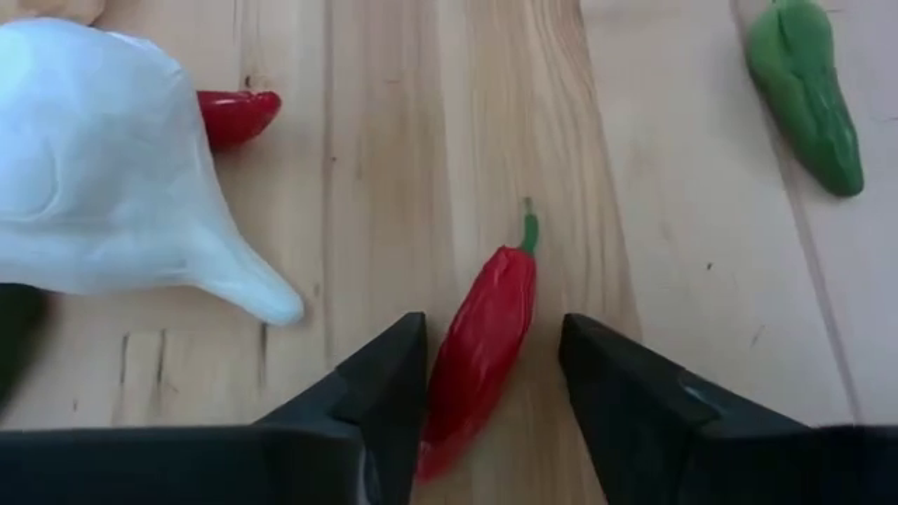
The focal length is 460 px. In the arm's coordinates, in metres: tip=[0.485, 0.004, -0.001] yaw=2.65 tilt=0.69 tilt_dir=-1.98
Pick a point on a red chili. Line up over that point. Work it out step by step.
Red chili: at (484, 337)
Spot straight below the gripper: (495, 336)
Error right in the picture: about -0.002 m
Error up in the picture: about -0.002 m
Picture right, in the arm's axes = (cos(yaw), sin(yaw)) = (cos(2.65), sin(2.65)) = (-0.882, 0.472)
Picture up, in the arm's axes = (-sin(yaw), cos(yaw)) = (-0.472, -0.882)
Move = error right * picture right + error up * picture up = -0.002 * (-0.882, 0.472) + (-0.002) * (-0.472, -0.882) = (0.003, 0.001) m
Goal = tip + move = (0.485, 0.004) + (0.003, 0.001) = (0.488, 0.005) m
Length of the move = sqrt(0.003^2 + 0.001^2) = 0.003 m
Lined up before the move (within 0.02 m)? 0.003 < 0.02, so yes
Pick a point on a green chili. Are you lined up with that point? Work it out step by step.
Green chili: at (803, 87)
Spot straight below the gripper: (495, 336)
Error right in the picture: about 0.081 m
Error up in the picture: about 0.060 m
Picture right, in the arm's axes = (cos(yaw), sin(yaw)) = (cos(2.65), sin(2.65)) = (-0.882, 0.472)
Picture up, in the arm's axes = (-sin(yaw), cos(yaw)) = (-0.472, -0.882)
Move = error right * picture right + error up * picture up = 0.081 * (-0.882, 0.472) + 0.060 * (-0.472, -0.882) = (-0.100, -0.015) m
Goal = tip + move = (0.485, 0.004) + (-0.100, -0.015) = (0.385, -0.011) m
Length of the move = sqrt((-0.100)^2 + (-0.015)^2) = 0.101 m
Lined up (within 0.02 m)? 0.101 >= 0.02, so no
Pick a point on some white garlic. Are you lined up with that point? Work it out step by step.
White garlic: at (105, 162)
Spot straight below the gripper: (495, 336)
Error right in the picture: about -0.070 m
Error up in the picture: about 0.025 m
Picture right, in the arm's axes = (cos(yaw), sin(yaw)) = (cos(2.65), sin(2.65)) = (-0.882, 0.472)
Picture up, in the arm's axes = (-sin(yaw), cos(yaw)) = (-0.472, -0.882)
Move = error right * picture right + error up * picture up = -0.070 * (-0.882, 0.472) + 0.025 * (-0.472, -0.882) = (0.050, -0.055) m
Goal = tip + move = (0.485, 0.004) + (0.050, -0.055) = (0.535, -0.051) m
Length of the move = sqrt(0.050^2 + (-0.055)^2) = 0.074 m
Lined up (within 0.02 m)? 0.074 >= 0.02, so no
